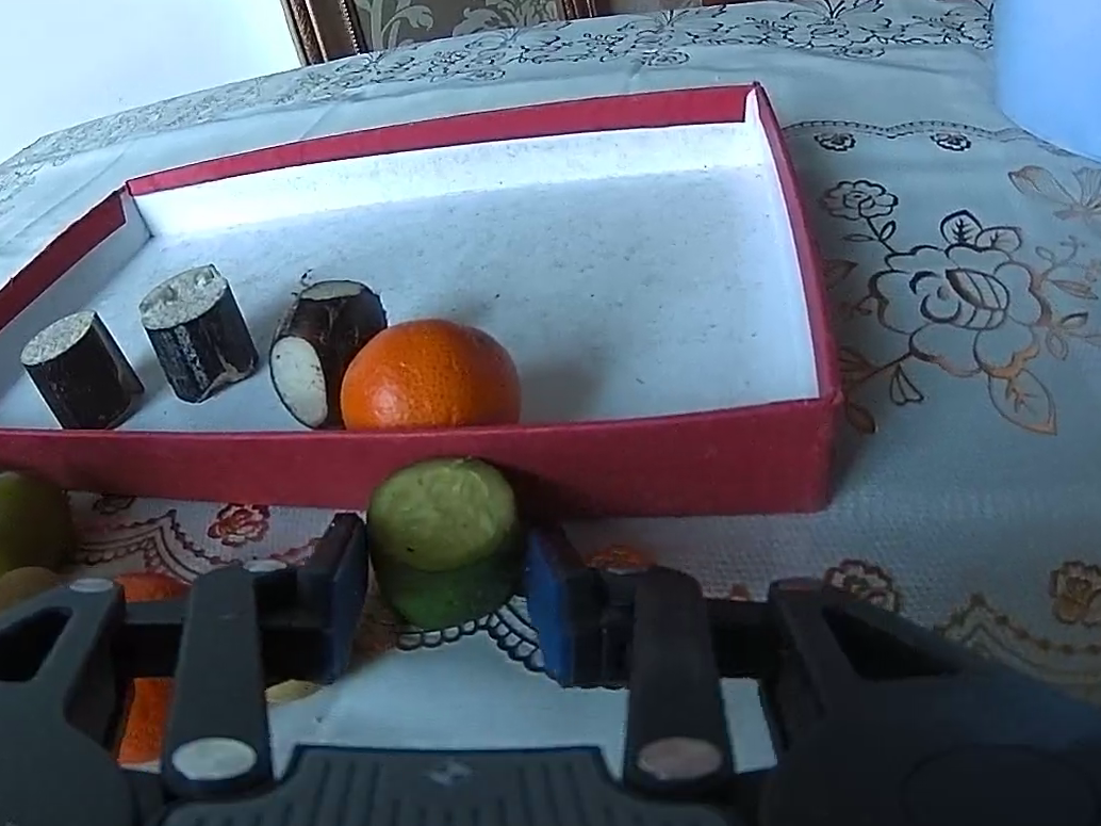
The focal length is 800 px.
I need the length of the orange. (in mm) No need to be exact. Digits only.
41
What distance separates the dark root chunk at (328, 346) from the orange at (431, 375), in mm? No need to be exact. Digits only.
40
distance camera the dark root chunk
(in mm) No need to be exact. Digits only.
207
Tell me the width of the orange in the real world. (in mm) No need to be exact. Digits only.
27
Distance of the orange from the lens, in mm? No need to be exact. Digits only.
179
